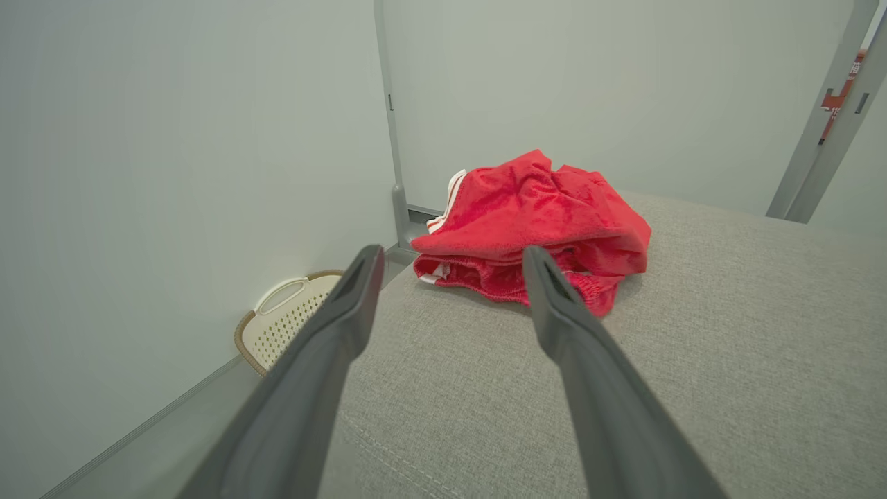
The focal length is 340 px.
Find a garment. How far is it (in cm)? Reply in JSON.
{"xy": [522, 205], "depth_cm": 28.8}
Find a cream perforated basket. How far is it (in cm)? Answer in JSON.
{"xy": [269, 326], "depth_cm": 62.7}
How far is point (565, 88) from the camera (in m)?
0.752
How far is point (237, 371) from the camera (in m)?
0.614
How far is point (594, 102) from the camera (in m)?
0.738
